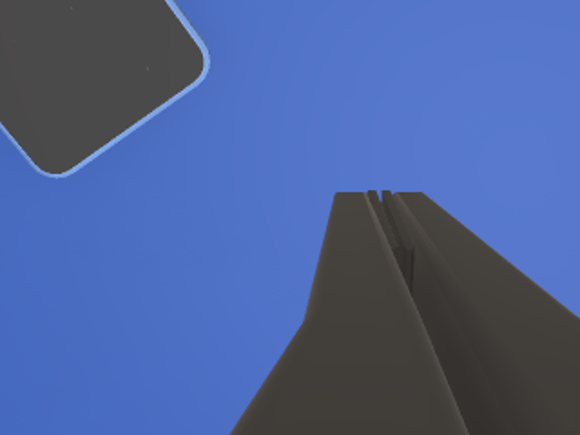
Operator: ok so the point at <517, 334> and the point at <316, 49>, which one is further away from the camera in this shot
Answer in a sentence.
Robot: Out of the point at <517, 334> and the point at <316, 49>, the one further from the camera is the point at <316, 49>.
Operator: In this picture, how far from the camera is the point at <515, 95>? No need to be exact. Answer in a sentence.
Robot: The point at <515, 95> is at a depth of 34cm.
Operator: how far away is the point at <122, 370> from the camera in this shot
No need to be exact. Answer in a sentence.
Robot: From the viewpoint of this photo, the point at <122, 370> is 37cm away.
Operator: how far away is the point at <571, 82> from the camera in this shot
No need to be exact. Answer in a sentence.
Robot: From where the picture was taken, the point at <571, 82> is about 34cm away.
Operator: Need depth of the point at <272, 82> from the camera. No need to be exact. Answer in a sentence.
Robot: Relative to the camera, the point at <272, 82> sits at a depth of 33cm.
